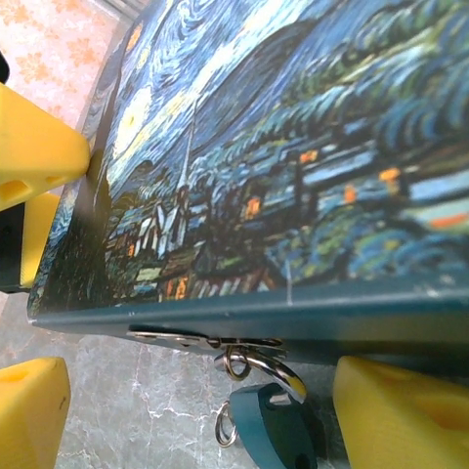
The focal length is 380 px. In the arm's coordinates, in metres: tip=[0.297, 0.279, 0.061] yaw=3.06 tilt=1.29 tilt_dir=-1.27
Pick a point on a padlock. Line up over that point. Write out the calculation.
Padlock: at (274, 443)
Where the gripper would land: (262, 388)
Offset right in the picture ≈ -0.001 m
Offset up in the picture ≈ -0.013 m
Picture right, in the arm's axes = (cos(yaw), sin(yaw)) = (cos(3.06), sin(3.06)) = (-0.997, 0.082)
Picture up, in the arm's axes = (-sin(yaw), cos(yaw)) = (-0.082, -0.997)
Move = offset right × picture right + offset up × picture up = -0.001 × (-0.997, 0.082) + (-0.013) × (-0.082, -0.997) = (0.002, 0.013) m
New position = tip + move = (0.297, 0.279) + (0.002, 0.013) = (0.299, 0.292) m
Distance to move = √(0.002² + 0.013²) = 0.013 m
Lined up before moving (within 0.02 m)? 0.013 < 0.02, so yes
